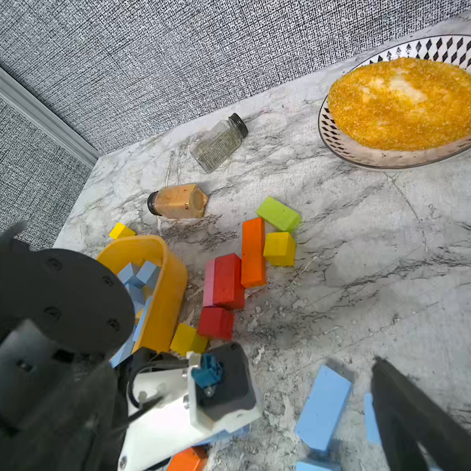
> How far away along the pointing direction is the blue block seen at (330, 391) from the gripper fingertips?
0.090 meters.
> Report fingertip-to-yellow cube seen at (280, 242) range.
0.233 meters.
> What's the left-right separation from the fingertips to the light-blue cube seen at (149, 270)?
0.147 meters to the left.
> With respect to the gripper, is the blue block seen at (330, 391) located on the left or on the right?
Right.
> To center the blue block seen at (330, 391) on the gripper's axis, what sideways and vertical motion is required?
0.077 meters to the right and 0.142 meters down.
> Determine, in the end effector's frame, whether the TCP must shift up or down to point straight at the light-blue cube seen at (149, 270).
Down.
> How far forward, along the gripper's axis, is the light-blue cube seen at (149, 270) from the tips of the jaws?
0.272 meters.
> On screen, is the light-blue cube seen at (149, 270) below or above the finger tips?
Above.
